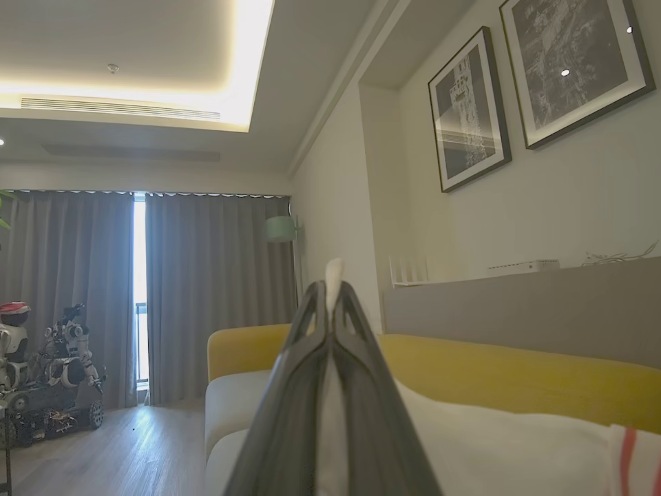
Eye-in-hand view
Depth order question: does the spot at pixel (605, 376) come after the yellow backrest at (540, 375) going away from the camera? no
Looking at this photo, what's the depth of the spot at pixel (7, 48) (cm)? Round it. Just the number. 209
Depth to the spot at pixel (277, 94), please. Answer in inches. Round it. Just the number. 100
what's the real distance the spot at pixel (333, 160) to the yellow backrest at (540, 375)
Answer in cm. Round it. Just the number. 211
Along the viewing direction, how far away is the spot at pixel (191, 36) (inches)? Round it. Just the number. 85
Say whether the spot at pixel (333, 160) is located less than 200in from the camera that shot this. yes
